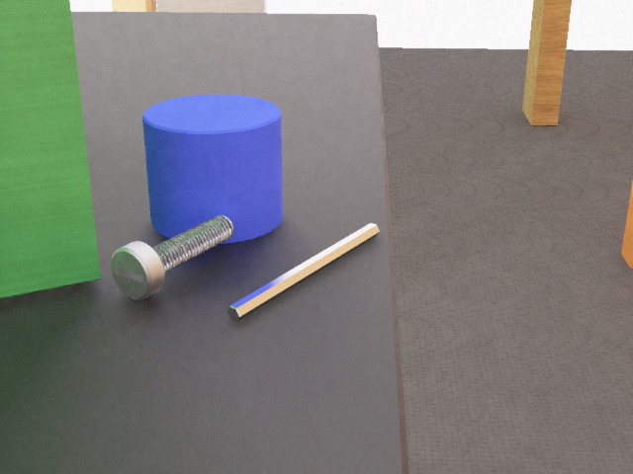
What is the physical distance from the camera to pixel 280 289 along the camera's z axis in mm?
298

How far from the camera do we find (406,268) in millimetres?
2196

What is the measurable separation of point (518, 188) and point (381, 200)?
240.8cm

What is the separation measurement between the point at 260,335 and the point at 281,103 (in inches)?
10.73

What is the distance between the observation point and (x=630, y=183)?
2.75 m

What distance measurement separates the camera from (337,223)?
358 mm

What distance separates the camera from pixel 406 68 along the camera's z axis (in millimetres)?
4161

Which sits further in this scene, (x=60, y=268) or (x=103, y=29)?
(x=103, y=29)

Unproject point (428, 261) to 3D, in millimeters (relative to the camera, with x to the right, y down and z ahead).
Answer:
(285, 62, 2233)

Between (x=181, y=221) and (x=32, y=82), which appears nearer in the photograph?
(x=32, y=82)

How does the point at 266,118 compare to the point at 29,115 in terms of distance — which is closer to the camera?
the point at 29,115

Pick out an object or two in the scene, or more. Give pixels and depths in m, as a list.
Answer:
- bolt [150,264]: 0.289 m
- cylinder [215,164]: 0.324 m

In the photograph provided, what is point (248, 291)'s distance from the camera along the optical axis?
30.3 cm

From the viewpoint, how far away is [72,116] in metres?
0.28

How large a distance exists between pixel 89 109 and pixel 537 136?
2.85 meters

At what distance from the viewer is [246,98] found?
0.36 meters

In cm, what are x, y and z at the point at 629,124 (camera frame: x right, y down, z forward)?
(118.5, -42.5, 332.6)

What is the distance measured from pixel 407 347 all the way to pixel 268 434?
1643 millimetres
